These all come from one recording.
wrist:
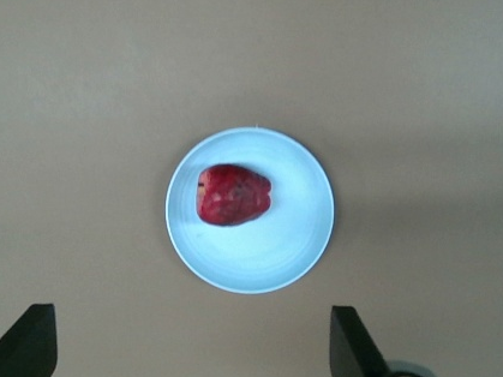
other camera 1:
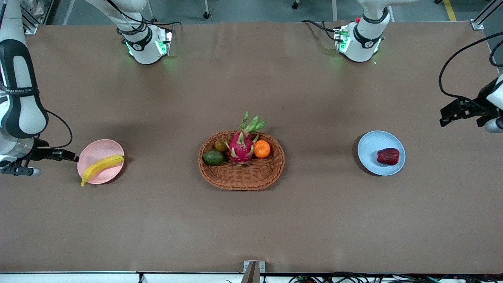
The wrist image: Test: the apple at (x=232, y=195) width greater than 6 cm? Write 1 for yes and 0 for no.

1

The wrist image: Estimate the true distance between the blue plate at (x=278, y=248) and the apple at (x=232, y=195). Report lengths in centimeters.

10.7 cm

